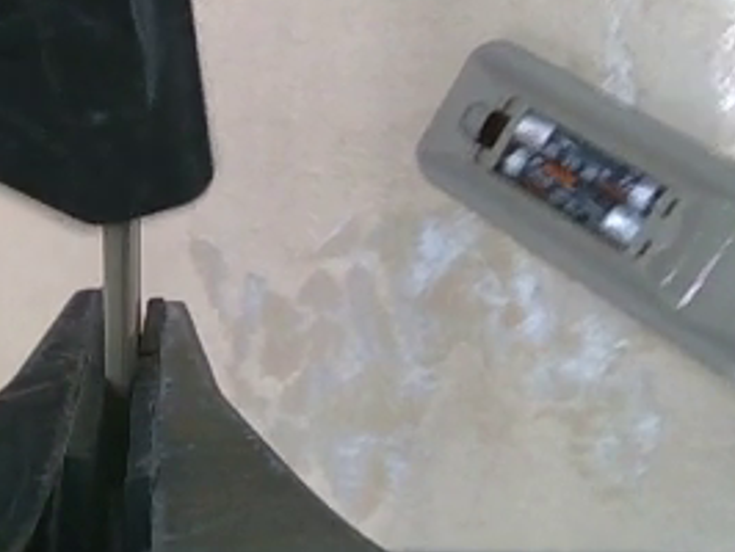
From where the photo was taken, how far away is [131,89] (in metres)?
0.08

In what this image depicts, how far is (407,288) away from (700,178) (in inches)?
3.95

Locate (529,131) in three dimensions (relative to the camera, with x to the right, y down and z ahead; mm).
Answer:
(46, -42, 319)

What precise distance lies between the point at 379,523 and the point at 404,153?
0.12m

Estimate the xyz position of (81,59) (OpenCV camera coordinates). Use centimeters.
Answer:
(-2.2, -1.7, 8.0)

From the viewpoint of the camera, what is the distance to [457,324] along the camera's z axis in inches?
13.75

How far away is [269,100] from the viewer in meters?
0.39

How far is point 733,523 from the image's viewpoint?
310mm

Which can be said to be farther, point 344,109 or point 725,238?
point 344,109

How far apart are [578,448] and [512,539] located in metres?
0.03

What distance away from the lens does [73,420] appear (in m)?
0.10

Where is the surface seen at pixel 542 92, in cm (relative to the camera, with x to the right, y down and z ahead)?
(5.0, -5.3, 31.8)

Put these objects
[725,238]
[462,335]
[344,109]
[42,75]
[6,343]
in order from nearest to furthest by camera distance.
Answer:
[42,75] → [725,238] → [462,335] → [344,109] → [6,343]

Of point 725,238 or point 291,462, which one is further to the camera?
point 291,462

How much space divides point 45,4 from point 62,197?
0.056 ft

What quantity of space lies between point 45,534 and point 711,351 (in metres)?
0.25

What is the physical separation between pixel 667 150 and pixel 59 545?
0.846 ft

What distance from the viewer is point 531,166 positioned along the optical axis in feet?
1.04

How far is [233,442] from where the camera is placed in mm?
95

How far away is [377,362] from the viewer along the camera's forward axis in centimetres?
36.2

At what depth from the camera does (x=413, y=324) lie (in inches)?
14.05

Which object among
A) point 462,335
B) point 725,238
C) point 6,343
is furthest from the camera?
point 6,343

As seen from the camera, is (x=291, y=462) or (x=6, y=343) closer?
(x=291, y=462)
